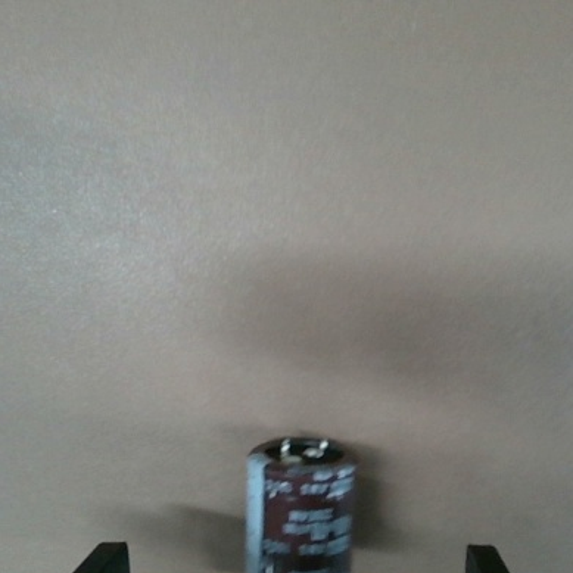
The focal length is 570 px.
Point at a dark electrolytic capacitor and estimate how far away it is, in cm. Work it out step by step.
Location: (301, 477)
Edges: (246, 535), (351, 538)
Apparent size = √((351 - 246)² + (538 - 535)²) = 105 px
Actual size ≈ 2.8 cm
Distance = focal length · actual size / apparent size = 570 · 2.8 / 105 = 15.2 cm
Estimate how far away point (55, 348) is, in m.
0.166
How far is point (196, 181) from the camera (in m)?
0.159
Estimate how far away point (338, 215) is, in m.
0.160
